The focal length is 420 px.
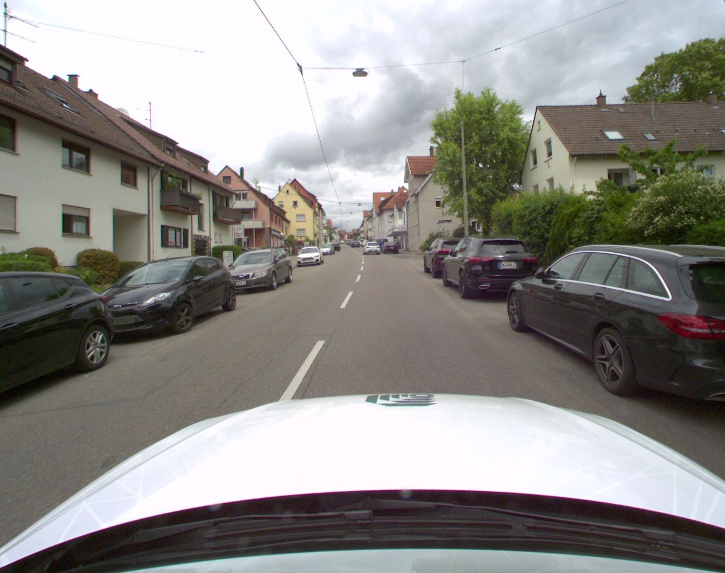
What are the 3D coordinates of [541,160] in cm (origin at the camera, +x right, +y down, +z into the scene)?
(1342, -922, 2956)

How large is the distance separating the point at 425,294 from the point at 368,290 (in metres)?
1.86

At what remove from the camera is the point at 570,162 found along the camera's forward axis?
25.1 m

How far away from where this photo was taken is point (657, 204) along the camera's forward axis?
28.4 feet

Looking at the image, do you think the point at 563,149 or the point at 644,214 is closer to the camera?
the point at 644,214

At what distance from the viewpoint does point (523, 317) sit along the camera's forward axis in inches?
266

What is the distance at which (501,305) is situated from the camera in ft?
30.7

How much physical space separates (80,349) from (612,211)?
11.9 meters

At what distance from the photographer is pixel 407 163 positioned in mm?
54323

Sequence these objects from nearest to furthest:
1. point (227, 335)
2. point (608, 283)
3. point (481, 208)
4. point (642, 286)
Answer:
point (642, 286) < point (608, 283) < point (227, 335) < point (481, 208)

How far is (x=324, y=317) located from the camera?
840 centimetres

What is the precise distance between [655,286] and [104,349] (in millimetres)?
6925

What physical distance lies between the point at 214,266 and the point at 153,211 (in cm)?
1676

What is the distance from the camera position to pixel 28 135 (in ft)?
51.7

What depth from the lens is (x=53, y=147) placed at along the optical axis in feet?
55.5

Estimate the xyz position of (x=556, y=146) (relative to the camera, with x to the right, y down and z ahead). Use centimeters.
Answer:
(1328, -938, 2669)

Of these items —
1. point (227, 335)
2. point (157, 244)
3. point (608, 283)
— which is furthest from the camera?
point (157, 244)

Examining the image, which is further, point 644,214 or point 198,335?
point 644,214

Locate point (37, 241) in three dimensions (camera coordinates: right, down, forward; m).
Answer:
(-11.92, -1.71, 16.43)

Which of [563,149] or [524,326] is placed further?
[563,149]

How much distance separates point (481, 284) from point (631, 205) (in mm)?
4617

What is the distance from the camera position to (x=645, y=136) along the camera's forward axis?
83.9 ft

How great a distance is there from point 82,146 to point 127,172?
4.32 meters
